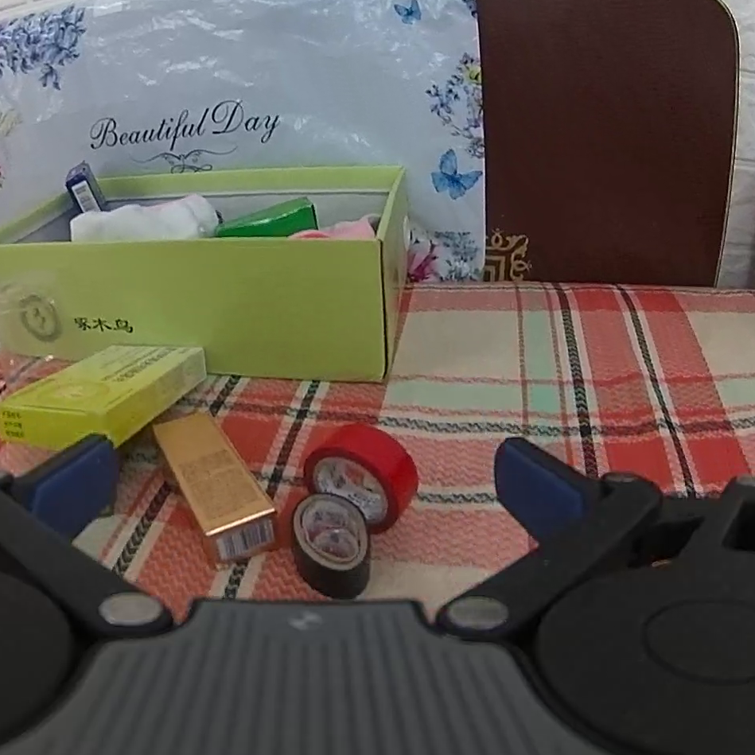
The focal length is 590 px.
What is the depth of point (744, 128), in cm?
37.6
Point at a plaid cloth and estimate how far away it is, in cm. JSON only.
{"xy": [688, 389], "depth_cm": 29.5}
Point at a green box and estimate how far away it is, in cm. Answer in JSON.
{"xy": [268, 306], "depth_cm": 33.2}
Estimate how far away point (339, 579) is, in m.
0.208
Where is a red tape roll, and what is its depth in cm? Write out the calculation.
Location: (361, 464)
Opposite edges: (319, 442), (409, 503)
Apparent size = √((409 − 319)² + (503 − 442)²) = 109 px
True size ≈ 4.5 cm
Distance from the camera = focal length × true size ÷ apparent size = 590 × 4.5 ÷ 109 = 24.4 cm
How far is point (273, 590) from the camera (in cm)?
21.8
